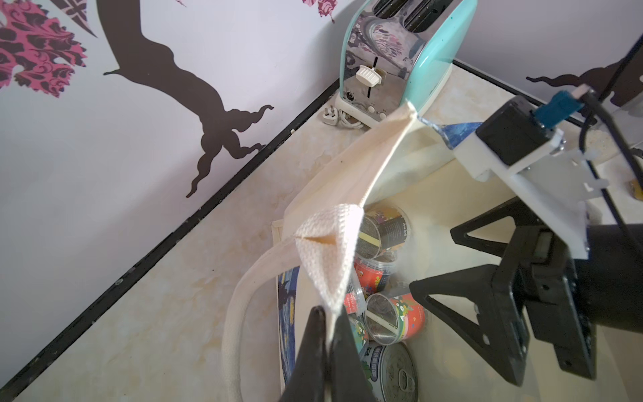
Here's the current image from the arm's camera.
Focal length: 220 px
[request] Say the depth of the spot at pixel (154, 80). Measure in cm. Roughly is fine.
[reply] 31 centimeters
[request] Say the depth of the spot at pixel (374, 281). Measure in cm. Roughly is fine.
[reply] 32 centimeters
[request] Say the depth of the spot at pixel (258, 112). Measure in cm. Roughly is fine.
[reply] 48 centimeters
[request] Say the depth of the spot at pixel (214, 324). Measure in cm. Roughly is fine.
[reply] 38 centimeters
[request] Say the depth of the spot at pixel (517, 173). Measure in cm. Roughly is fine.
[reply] 15 centimeters
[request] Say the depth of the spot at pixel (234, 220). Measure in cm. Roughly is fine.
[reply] 45 centimeters
